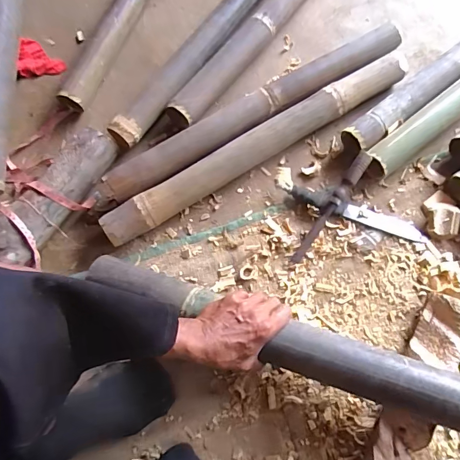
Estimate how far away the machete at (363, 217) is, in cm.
71.8
